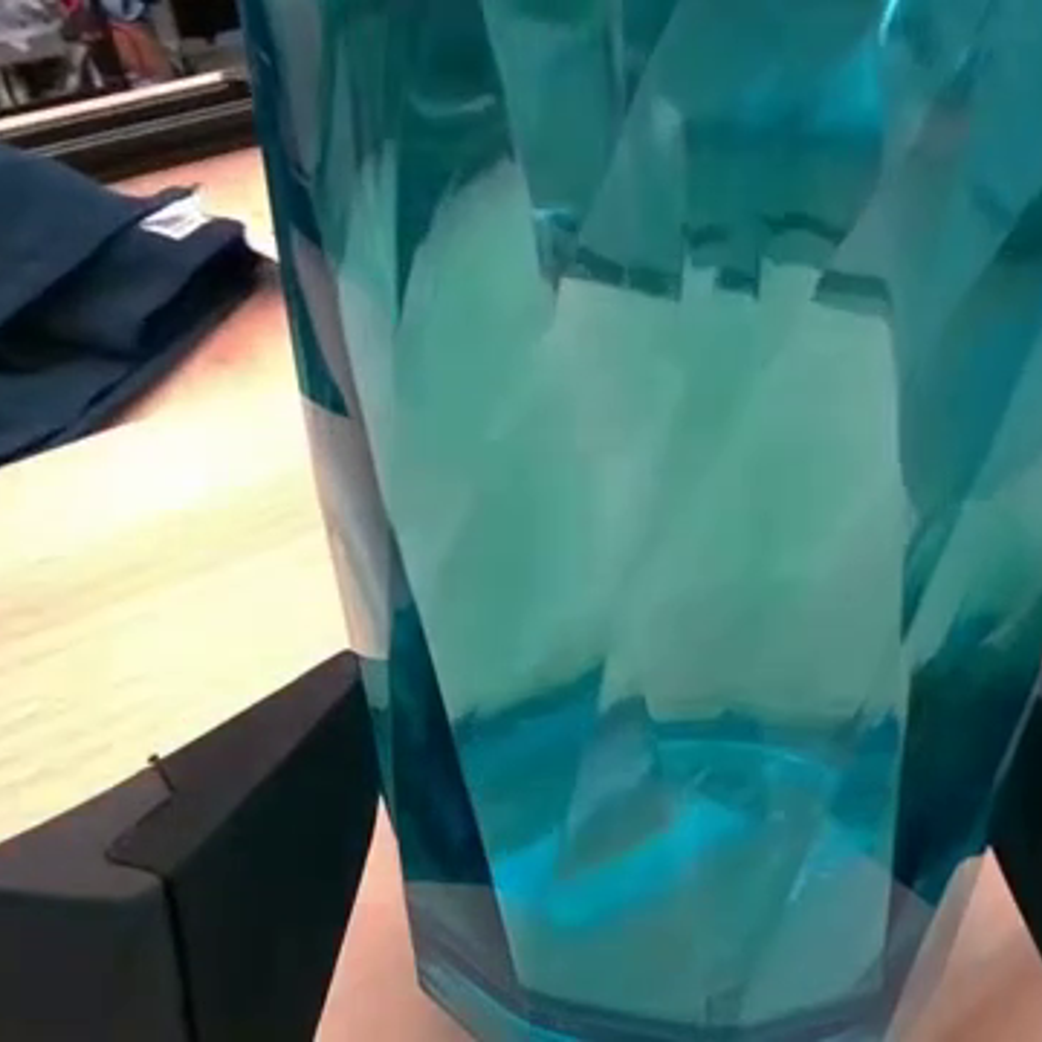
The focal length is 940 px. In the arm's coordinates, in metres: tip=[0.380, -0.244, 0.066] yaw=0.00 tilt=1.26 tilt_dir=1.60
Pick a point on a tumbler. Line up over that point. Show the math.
Tumbler: at (736, 435)
Going straight down, the gripper lands at: (673, 863)
Gap right in the picture ≈ 0.005 m
Gap up in the picture ≈ -0.019 m (measured in the arm's xy plane; from this camera angle, the point appears above the landing spot)
Picture right, in the arm's axes = (cos(yaw), sin(yaw)) = (cos(0.00), sin(0.00)) = (1.000, 0.000)
Picture up, in the arm's axes = (-sin(yaw), cos(yaw)) = (0.000, 1.000)
Move = gap right * picture right + gap up * picture up = 0.005 * (1.000, 0.000) + (-0.019) * (0.000, 1.000) = (0.005, -0.019) m
Goal = tip + move = (0.380, -0.244) + (0.005, -0.019) = (0.385, -0.263) m
Length of the move = sqrt(0.005^2 + (-0.019)^2) = 0.01965 m
Lined up before the move (within 0.02 m)? 0.01965 < 0.02, so yes
